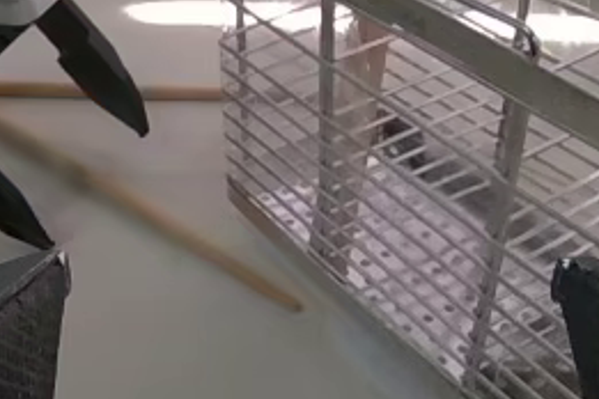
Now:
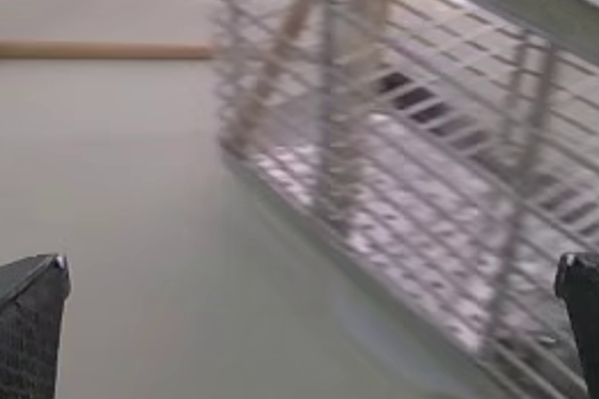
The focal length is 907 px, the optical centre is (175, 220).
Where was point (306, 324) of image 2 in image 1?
[305, 353]
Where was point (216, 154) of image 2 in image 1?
[225, 192]
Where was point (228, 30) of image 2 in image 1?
[236, 80]
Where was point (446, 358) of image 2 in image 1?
[434, 387]
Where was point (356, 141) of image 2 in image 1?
[352, 184]
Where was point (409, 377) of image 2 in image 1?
out of view
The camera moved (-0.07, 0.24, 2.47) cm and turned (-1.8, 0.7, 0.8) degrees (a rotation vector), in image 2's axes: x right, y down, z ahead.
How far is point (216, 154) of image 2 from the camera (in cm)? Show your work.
Same point in image 1: (225, 192)
Lens distortion: small
Corrected for the turn = (225, 192) rotated by (1.8, -0.7, -0.8) degrees = (213, 163)
Shift in y = 163 - 154 = 9 px, too small to triangulate
Estimated depth: about 37.7 cm
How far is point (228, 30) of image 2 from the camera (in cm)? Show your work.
Same point in image 1: (236, 80)
Lens distortion: small
Corrected for the turn = (236, 80) rotated by (1.8, -0.7, -0.8) degrees = (223, 50)
Shift in y = 50 - 30 = 20 px
Pixels from centre = 50 - 220 = -170 px
Depth = (focal length * move down - pixels from centre * move ahead) / shift = (907 * 0.24 - (-170) * 2.47) / 20 = (217.68 - (-419.9)) / 20 = 637.58 / 20 = 31.9 cm
